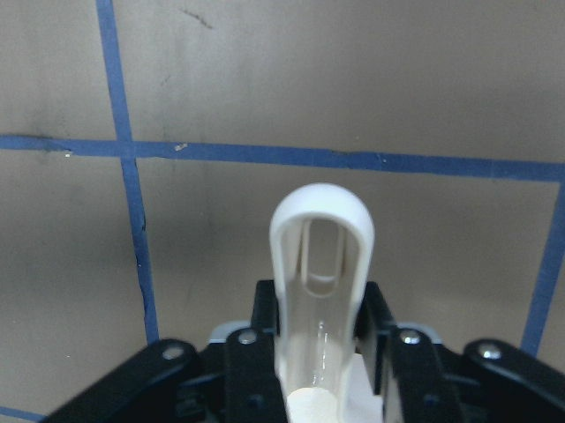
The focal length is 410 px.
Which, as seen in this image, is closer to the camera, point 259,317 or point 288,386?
point 259,317

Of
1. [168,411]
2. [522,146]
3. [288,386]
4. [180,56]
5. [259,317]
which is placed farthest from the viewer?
[180,56]

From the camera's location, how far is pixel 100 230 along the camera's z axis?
0.851ft

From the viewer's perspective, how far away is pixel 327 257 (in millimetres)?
230

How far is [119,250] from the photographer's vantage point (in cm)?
26.1

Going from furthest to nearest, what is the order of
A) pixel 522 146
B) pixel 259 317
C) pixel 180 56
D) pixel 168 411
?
pixel 180 56, pixel 522 146, pixel 259 317, pixel 168 411

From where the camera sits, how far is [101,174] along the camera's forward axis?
24.7cm

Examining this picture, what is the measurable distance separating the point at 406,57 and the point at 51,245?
0.25 meters

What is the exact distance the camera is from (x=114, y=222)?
0.837 ft

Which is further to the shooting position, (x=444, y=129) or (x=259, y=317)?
(x=444, y=129)

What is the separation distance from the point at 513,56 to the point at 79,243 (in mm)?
268

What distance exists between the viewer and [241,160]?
0.23 m

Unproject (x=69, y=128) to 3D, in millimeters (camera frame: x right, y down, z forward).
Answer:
(-129, -49, 242)

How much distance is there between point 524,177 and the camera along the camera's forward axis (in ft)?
0.65

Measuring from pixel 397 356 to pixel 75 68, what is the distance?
0.23 meters

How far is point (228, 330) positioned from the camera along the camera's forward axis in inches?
4.56

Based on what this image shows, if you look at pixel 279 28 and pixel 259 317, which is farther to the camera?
pixel 279 28

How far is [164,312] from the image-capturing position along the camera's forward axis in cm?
26.8

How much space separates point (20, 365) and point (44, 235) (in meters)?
0.12

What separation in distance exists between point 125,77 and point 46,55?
5.1cm

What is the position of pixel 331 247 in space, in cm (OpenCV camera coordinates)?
(2.5, 2.1, 22.7)

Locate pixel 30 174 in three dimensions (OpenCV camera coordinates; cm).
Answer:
(-16.2, -2.3, 25.8)

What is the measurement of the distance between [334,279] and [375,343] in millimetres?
39
